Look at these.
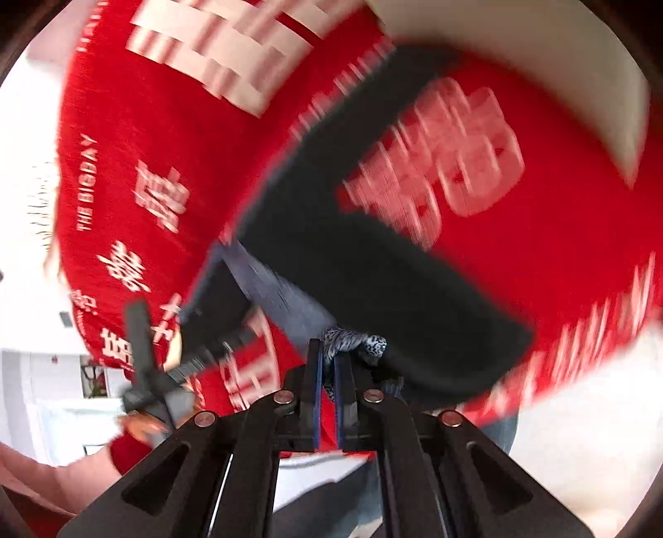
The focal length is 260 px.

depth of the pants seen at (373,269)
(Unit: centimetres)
22.9
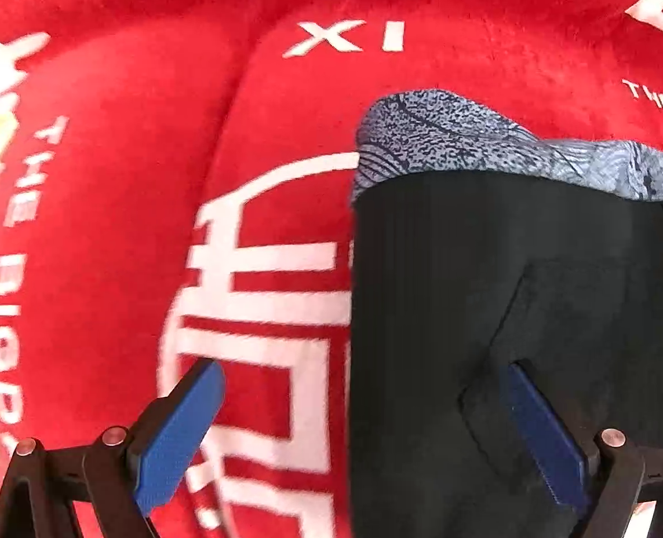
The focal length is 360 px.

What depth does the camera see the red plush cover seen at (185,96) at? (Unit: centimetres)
25.1
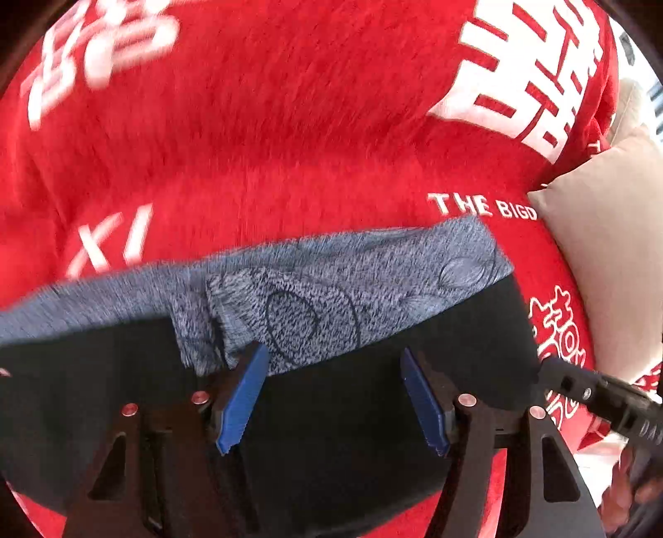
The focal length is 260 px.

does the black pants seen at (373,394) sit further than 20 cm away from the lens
Nope
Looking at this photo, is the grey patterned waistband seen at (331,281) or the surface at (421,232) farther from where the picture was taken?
surface at (421,232)
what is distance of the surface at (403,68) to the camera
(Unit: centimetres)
13.4
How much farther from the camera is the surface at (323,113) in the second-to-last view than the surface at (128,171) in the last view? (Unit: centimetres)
9.1
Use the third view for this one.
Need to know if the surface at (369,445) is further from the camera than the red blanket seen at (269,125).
Nope
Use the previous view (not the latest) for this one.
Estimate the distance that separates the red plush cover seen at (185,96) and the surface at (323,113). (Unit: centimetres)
12.0
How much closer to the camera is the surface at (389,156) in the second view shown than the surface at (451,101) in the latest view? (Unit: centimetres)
5.0
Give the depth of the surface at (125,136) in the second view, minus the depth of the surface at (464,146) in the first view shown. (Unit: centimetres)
6.4
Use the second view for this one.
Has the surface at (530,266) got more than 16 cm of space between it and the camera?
Nope
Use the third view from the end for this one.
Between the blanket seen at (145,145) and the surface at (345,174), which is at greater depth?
blanket seen at (145,145)
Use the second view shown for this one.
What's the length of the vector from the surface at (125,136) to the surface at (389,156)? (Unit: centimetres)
22.2
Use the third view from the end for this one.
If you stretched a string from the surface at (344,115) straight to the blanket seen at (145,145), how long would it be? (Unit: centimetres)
38.4
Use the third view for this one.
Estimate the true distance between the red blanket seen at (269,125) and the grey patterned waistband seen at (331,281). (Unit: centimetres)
13.4
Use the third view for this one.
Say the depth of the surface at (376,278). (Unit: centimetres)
12.4
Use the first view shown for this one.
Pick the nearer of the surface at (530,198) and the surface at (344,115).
surface at (530,198)
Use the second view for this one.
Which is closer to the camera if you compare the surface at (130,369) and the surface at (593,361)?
surface at (593,361)
